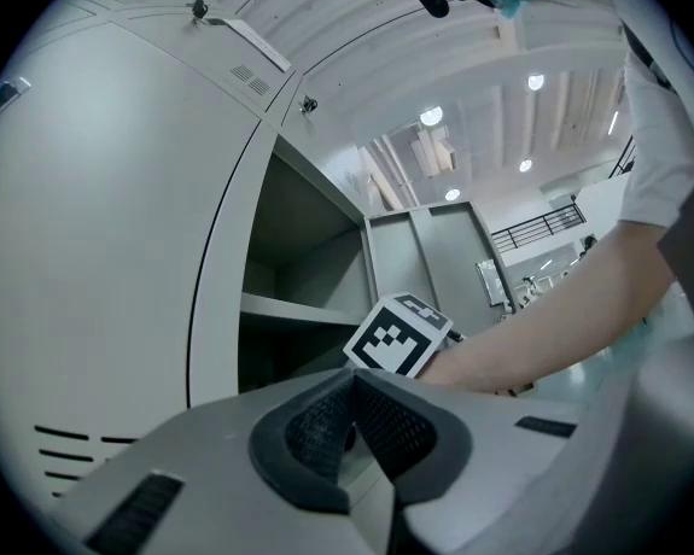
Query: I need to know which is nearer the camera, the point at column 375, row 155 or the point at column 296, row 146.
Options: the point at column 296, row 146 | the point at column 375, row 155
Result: the point at column 296, row 146
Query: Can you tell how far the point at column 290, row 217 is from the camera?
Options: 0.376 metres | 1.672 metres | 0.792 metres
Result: 0.376 metres
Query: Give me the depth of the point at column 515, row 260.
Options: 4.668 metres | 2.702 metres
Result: 4.668 metres
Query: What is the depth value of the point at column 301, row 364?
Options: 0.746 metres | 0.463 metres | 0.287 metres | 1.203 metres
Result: 0.463 metres
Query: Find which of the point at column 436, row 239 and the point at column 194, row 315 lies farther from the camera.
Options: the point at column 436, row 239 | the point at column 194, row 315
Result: the point at column 436, row 239
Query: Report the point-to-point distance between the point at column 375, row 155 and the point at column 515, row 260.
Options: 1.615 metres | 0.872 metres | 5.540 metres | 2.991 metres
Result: 5.540 metres
